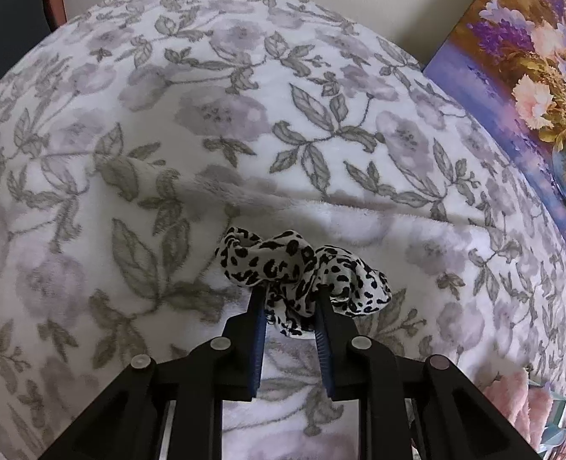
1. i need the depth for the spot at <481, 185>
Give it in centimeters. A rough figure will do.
Roughly 23 cm.
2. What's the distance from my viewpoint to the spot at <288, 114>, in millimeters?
Depth: 200 mm.
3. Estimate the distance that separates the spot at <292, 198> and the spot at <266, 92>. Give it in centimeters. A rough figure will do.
Somewhere around 10 cm.
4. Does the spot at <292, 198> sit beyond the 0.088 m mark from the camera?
yes
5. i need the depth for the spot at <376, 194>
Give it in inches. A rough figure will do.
Estimated at 8 in.
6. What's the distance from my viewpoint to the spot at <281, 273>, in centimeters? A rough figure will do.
12 cm or so.
